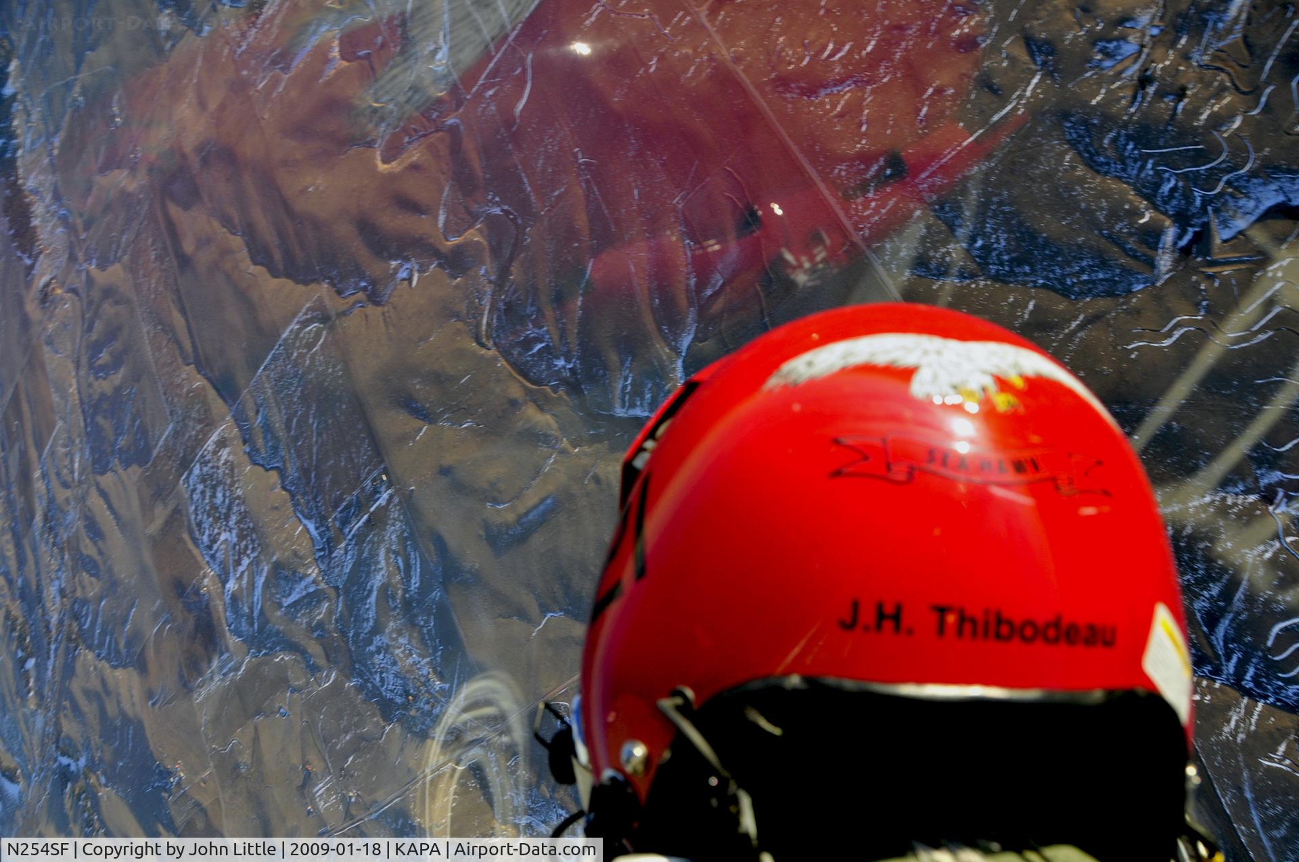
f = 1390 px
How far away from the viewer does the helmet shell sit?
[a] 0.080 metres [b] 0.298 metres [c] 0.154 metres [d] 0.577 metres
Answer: d
